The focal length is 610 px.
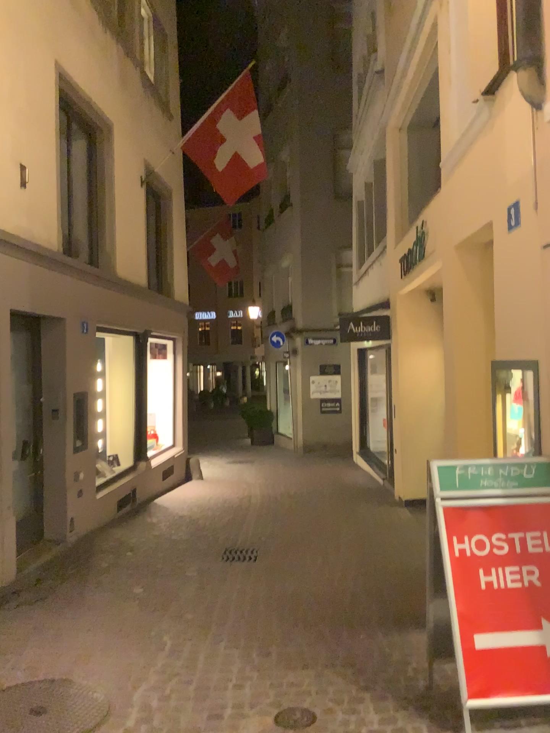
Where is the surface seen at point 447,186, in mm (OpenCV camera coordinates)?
(1367, -1362, 4820)

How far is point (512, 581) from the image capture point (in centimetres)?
288

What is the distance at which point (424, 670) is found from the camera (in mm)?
3207

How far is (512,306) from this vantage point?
3.75m

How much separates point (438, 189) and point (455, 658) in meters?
3.53

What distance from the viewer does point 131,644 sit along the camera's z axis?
3.73 meters

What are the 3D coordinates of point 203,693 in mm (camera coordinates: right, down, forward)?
(-354, 1680, 3064)

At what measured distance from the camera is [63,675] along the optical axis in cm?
329

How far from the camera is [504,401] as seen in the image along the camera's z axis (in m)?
4.01

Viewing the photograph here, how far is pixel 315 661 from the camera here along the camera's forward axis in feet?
11.3

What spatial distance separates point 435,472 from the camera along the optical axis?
3.03m

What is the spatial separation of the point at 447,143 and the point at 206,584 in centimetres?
393

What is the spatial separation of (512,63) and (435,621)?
307cm

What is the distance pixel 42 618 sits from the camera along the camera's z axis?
4.19 metres

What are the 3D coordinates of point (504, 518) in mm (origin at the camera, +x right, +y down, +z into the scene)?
(1112, 772, 2945)

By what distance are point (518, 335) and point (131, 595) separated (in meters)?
3.39
